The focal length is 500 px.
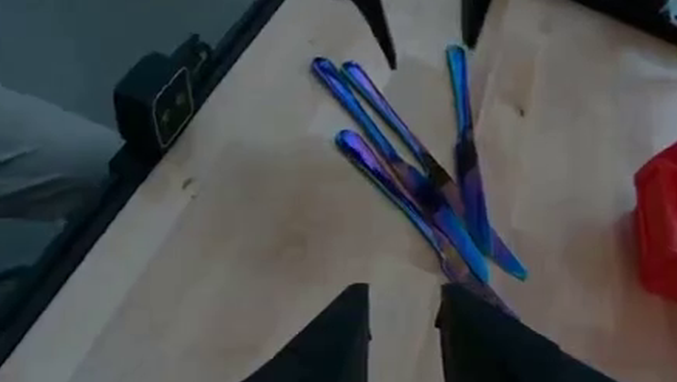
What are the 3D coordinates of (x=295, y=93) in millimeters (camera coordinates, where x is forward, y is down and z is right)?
(405, -77, -33)

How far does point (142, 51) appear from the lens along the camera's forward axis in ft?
4.984

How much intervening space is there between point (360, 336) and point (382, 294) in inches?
9.48

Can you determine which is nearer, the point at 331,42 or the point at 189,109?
the point at 189,109

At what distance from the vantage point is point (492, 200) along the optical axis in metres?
0.385

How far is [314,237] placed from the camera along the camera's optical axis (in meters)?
0.331

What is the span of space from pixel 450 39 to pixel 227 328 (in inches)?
13.97

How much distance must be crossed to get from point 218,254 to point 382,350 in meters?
0.115

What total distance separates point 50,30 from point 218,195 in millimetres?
1459

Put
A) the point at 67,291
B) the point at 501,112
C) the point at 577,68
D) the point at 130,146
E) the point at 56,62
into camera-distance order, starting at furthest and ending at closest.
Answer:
1. the point at 56,62
2. the point at 577,68
3. the point at 501,112
4. the point at 130,146
5. the point at 67,291

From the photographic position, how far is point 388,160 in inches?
15.04

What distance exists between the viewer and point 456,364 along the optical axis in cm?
8.8

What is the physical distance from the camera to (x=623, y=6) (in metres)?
0.586

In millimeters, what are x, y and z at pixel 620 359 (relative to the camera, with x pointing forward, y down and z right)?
(326, 114, 191)

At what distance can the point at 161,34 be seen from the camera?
5.182ft

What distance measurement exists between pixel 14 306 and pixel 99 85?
1294mm

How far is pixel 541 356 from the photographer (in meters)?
0.069

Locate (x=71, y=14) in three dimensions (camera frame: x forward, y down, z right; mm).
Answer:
(1548, -526, -799)

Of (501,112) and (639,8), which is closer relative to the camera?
(501,112)

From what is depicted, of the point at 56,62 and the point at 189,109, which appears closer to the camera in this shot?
the point at 189,109

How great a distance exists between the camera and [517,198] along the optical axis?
39.2 centimetres

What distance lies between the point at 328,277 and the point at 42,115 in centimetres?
44.5

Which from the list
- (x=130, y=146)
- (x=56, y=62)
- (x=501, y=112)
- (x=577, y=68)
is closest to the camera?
(x=130, y=146)
